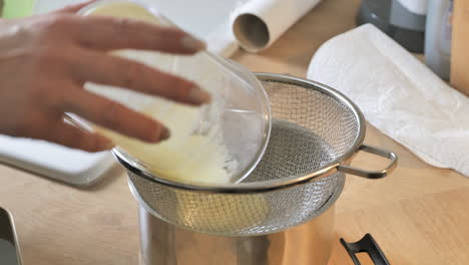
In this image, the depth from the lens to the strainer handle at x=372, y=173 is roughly 73.4 centimetres.
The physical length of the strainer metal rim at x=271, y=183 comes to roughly 17.5 centimetres.
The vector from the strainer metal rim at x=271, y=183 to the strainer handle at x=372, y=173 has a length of 8.3 centimetres.
